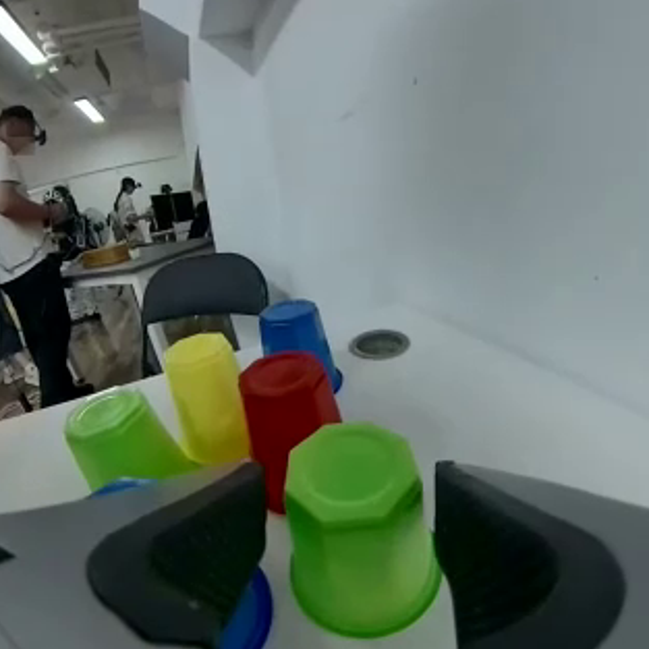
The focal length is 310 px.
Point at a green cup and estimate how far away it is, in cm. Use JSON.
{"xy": [365, 573], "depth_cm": 8.5}
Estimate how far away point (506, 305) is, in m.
0.288
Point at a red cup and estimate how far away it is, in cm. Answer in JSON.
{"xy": [287, 392], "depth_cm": 14.8}
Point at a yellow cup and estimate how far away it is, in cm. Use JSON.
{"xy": [200, 368], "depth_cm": 19.4}
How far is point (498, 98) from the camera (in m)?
0.227
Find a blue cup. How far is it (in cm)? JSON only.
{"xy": [291, 326], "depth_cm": 23.8}
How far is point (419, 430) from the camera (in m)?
0.215
